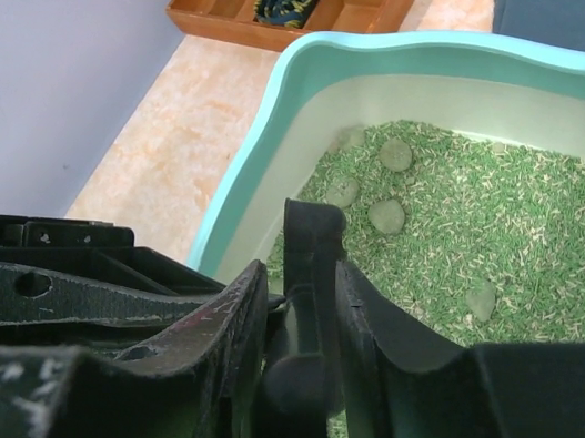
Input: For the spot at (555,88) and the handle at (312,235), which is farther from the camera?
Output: the spot at (555,88)
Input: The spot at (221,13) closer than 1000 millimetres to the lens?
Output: yes
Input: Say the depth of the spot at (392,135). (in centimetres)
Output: 44.2 centimetres
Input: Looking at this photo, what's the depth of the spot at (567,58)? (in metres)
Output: 0.256 metres
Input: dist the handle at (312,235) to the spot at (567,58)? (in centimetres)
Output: 20.9 centimetres
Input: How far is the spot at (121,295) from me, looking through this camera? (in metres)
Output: 0.143 metres
